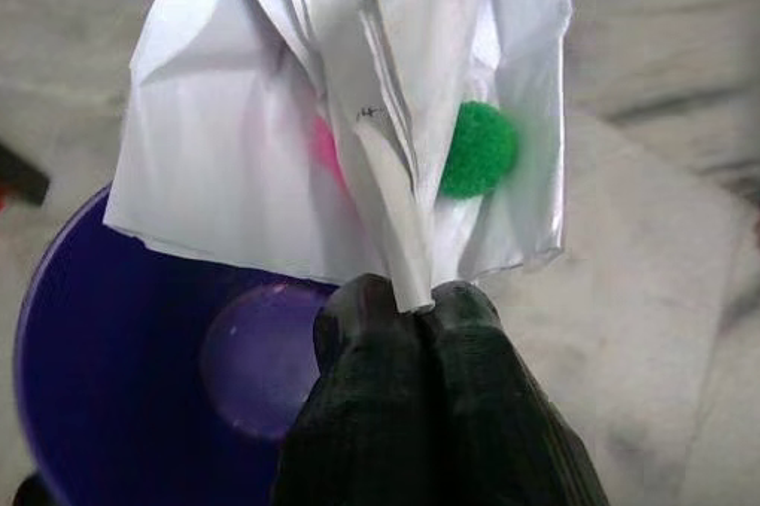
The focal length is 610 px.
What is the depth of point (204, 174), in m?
0.13
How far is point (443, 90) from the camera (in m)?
0.11
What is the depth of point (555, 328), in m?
0.68
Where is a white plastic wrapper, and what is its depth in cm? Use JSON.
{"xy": [458, 40], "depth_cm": 11.0}
